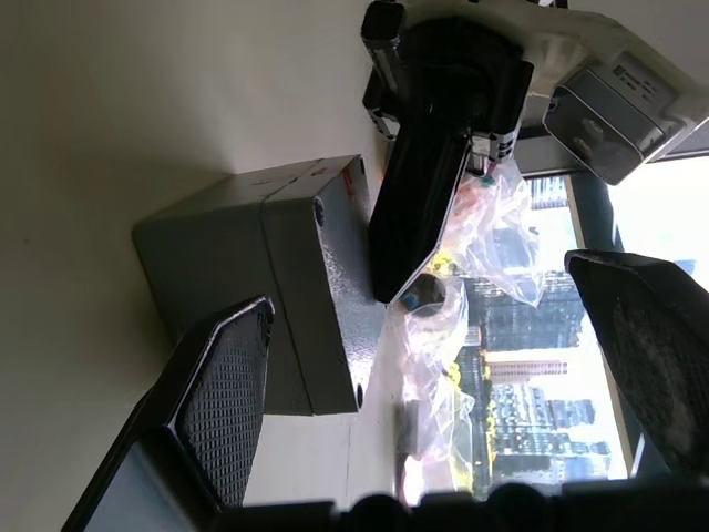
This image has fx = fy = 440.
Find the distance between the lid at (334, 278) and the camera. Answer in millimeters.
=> about 126 millimeters
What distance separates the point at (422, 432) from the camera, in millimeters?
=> about 539 millimeters
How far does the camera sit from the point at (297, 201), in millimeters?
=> about 115 millimeters
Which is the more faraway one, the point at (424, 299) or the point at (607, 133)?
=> the point at (424, 299)
